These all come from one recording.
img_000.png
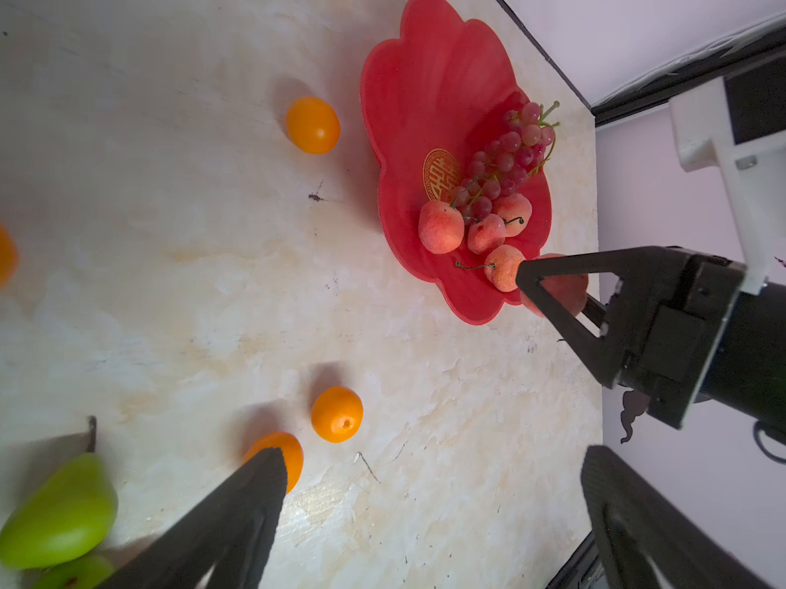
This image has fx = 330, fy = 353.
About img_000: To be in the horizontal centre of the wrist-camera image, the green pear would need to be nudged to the right.
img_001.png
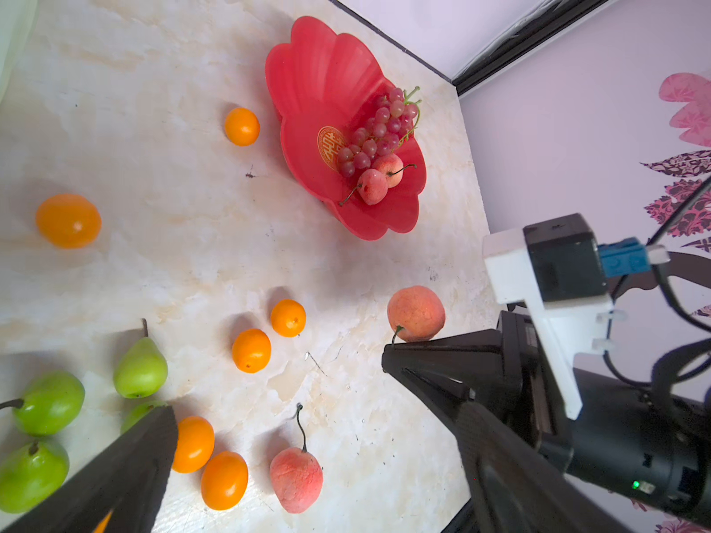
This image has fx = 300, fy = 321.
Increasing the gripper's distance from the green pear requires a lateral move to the right.
